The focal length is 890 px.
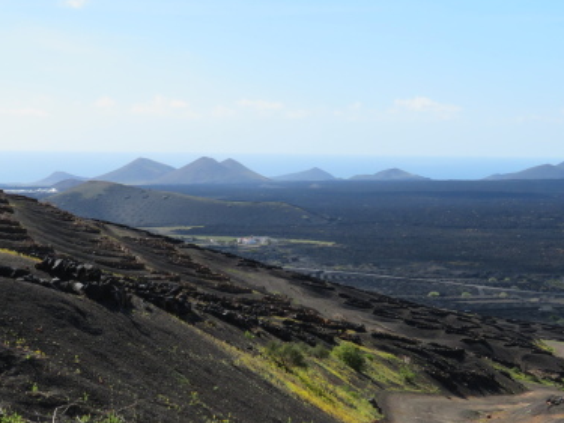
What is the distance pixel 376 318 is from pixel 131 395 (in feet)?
199

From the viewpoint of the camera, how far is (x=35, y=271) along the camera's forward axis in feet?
108

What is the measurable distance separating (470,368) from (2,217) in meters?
36.5

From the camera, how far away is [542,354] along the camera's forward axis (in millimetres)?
71923

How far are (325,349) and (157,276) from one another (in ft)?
62.1

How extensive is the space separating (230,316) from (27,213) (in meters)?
42.2

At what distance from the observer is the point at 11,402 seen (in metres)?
16.6

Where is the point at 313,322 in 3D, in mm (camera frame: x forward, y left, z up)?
(60474, -2170, -7643)

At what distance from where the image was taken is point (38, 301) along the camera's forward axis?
22955 mm

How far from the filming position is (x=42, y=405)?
17.1 metres

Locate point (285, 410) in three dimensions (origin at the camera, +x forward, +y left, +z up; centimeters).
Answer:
(2632, -9, -596)

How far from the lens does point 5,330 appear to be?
20.2 metres

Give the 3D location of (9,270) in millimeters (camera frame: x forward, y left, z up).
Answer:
(27313, 8211, -1810)

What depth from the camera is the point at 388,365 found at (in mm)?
54456

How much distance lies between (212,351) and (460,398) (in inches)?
1038

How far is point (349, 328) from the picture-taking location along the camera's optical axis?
64331mm

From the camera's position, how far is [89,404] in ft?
59.3

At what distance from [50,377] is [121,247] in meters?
58.2
